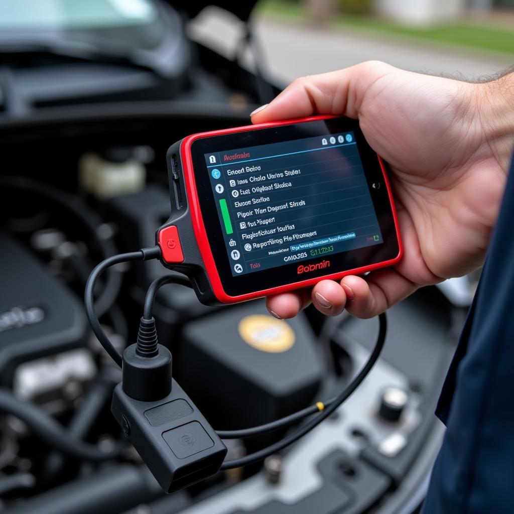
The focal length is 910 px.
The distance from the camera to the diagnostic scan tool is 51.2 cm.
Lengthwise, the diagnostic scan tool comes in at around 13.2 cm.
